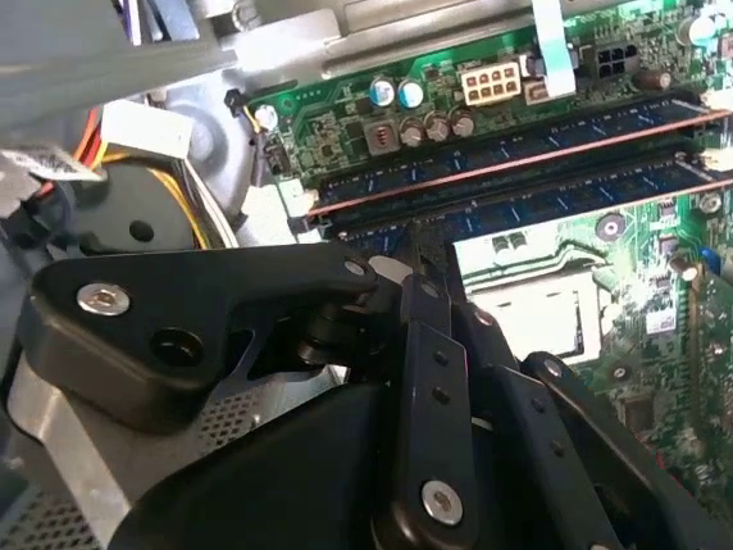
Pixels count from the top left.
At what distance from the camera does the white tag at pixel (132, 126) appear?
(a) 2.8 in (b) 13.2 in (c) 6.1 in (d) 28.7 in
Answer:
c
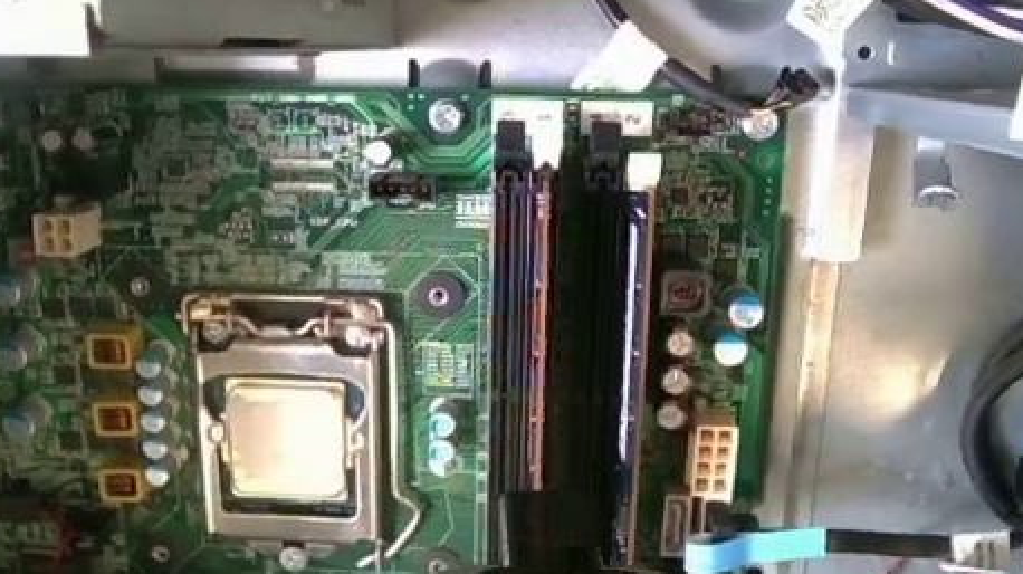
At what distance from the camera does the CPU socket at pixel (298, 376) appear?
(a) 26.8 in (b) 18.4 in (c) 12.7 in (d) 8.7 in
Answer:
d
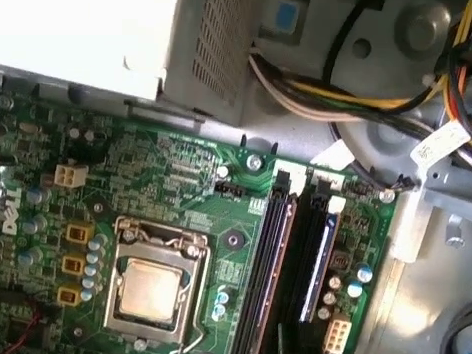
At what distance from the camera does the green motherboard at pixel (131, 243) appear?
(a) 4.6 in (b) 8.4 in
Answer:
b
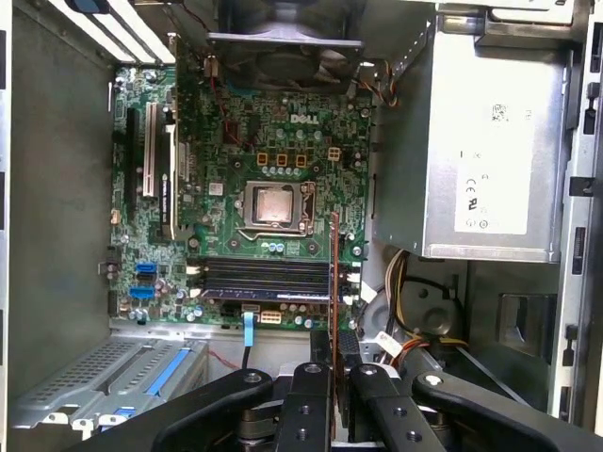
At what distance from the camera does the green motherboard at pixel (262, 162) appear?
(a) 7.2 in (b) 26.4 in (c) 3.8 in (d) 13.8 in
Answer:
d
